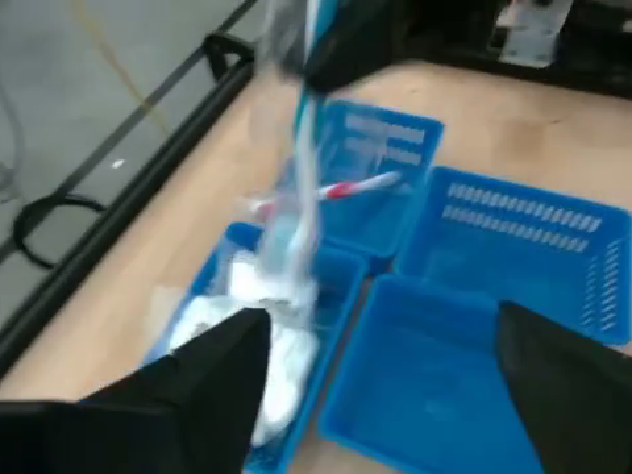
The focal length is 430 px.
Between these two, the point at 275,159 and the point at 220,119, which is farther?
the point at 220,119

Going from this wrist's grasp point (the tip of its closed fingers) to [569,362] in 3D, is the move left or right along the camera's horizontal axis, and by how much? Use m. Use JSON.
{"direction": "right", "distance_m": 0.028}

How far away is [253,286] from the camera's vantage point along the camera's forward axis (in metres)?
0.29

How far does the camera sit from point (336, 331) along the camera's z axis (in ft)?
0.90

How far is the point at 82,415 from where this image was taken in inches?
1.66

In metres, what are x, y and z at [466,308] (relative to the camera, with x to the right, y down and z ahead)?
(0.100, 0.048, 0.276)

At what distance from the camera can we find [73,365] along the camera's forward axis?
0.34 metres

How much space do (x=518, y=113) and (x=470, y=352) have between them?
0.905 feet

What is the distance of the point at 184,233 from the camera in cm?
40.3

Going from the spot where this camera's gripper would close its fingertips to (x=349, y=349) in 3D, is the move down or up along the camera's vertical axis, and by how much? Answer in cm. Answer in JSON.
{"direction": "down", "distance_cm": 4.9}

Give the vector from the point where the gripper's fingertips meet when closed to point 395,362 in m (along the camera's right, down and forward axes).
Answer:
(0.042, 0.072, 0.200)

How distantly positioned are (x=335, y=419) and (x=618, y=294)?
20.2 cm

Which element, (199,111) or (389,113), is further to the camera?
(199,111)

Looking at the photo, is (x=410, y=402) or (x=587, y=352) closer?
(x=587, y=352)

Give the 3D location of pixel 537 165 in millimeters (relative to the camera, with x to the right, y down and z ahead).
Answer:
(216, -70, 401)

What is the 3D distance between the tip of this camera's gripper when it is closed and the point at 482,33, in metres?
0.12

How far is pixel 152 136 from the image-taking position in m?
1.79

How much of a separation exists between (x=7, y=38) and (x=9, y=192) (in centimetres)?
121.7

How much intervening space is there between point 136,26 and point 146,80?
515 mm

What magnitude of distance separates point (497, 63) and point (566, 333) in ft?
1.55

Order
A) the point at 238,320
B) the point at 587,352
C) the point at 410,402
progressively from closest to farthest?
the point at 587,352
the point at 238,320
the point at 410,402

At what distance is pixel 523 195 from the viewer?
32.3cm

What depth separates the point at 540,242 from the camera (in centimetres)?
34.3

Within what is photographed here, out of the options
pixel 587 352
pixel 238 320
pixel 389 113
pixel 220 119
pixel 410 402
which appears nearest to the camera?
pixel 587 352

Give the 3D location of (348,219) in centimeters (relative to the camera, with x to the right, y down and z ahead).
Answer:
(3.0, -1.6, 38.9)

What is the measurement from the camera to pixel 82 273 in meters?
0.39

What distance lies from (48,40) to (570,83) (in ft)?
8.76
